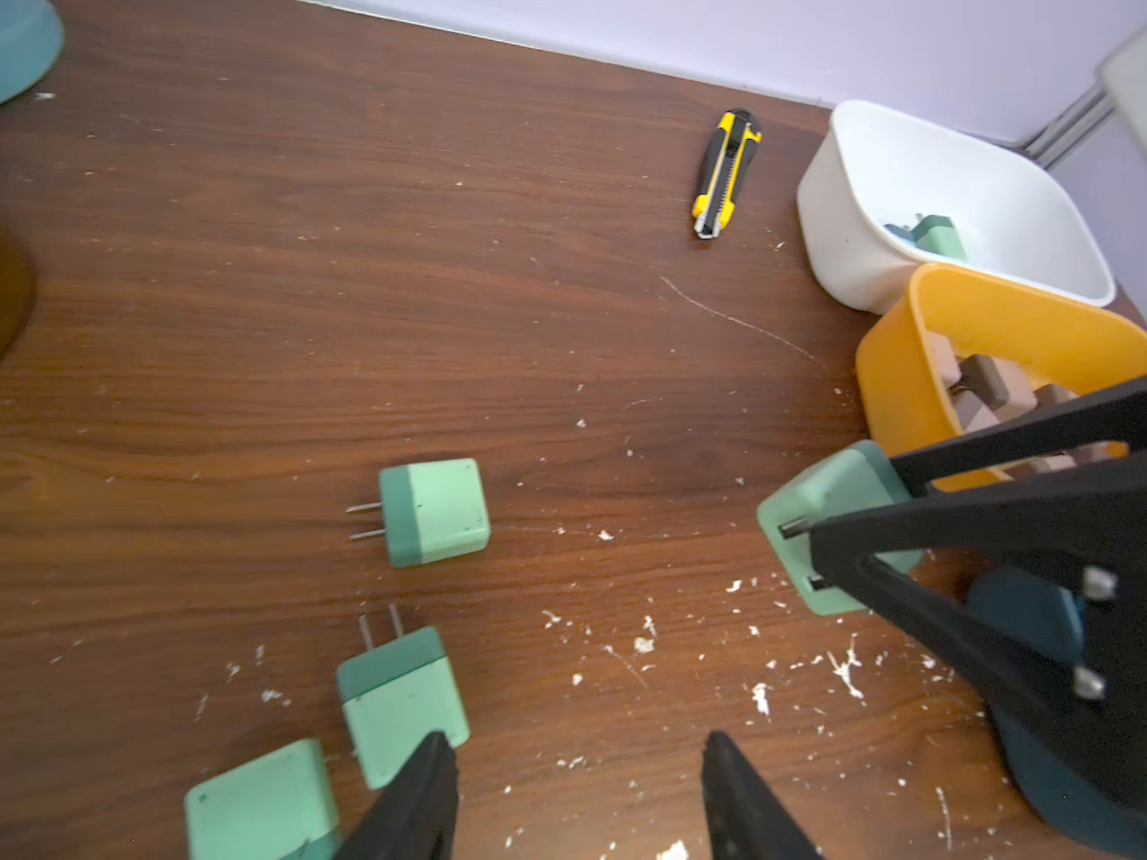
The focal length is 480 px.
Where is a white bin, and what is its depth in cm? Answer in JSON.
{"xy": [893, 165], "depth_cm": 43.8}
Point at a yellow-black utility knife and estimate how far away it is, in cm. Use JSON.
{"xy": [735, 141], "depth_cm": 42.0}
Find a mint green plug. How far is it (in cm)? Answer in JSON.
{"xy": [262, 813], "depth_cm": 16.6}
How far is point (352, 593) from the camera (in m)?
0.226
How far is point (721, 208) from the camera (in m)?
0.390
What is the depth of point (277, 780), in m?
0.171
